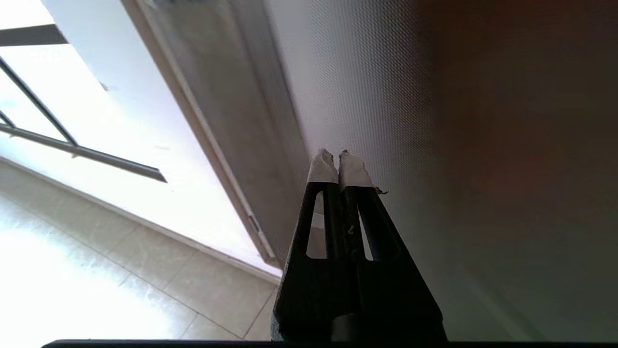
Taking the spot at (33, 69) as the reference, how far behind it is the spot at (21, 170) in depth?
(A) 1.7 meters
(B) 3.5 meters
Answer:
A
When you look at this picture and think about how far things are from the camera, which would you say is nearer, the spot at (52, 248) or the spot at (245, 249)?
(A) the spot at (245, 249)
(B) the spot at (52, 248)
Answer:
A
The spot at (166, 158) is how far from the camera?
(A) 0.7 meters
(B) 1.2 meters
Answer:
B
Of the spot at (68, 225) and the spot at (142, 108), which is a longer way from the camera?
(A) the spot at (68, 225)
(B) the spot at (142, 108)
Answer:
A
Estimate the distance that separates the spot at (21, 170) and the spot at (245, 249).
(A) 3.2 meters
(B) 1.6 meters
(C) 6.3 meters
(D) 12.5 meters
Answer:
A
